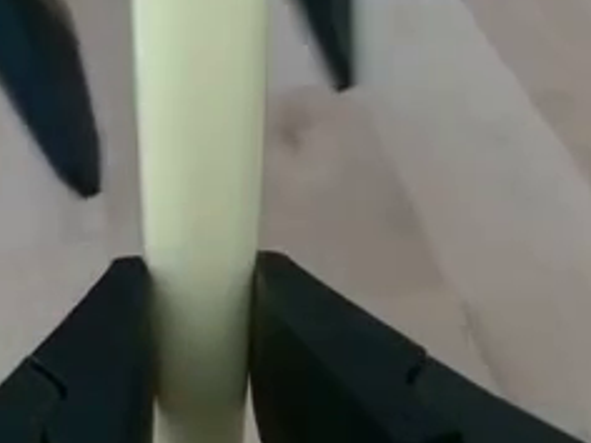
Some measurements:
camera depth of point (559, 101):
26.5 cm
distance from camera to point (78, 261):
26.7 cm
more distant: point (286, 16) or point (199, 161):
point (286, 16)
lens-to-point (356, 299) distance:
24.0 cm
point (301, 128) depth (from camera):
28.0 cm
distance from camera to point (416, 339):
23.0 cm
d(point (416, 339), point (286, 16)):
14.1 cm
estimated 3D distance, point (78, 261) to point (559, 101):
15.9 cm
